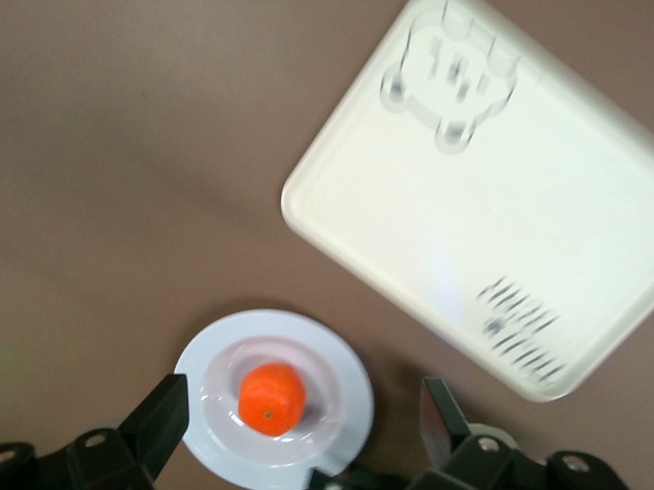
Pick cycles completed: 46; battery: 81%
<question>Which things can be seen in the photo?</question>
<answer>A small orange fruit, a round plate, a pale rectangular object with rounded corners, and black gripper parts.</answer>
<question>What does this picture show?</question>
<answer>A view from above of an orange fruit on a white plate, next to a large off-white rectangular object on a brown surface, with a black gripper at the bottom edge.</answer>
<question>Can you tell how far the plate at x=347, y=379 is from the camera (m)?</question>
<answer>0.421 metres</answer>
<question>How far does the plate at x=347, y=379 sit to either side of the jaws (m)?</question>
<answer>Right: 0.029 metres</answer>
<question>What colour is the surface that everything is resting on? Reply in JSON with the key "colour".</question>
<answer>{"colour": "brown"}</answer>
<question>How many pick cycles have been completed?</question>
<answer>46 pick cycles</answer>
